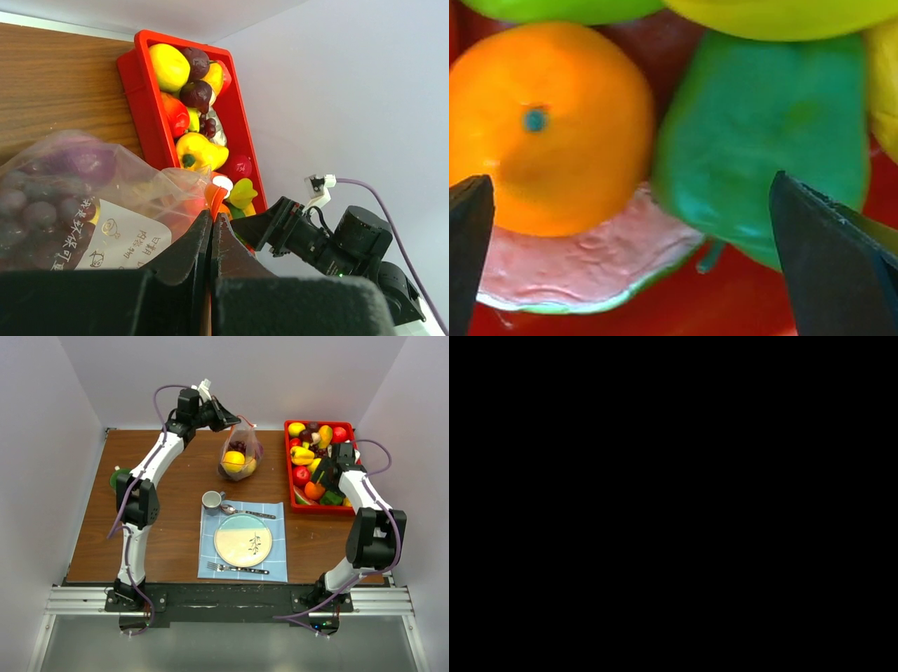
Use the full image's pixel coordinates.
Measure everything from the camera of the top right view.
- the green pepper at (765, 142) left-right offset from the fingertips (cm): right by 4.2
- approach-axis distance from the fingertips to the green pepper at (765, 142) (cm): 1.8
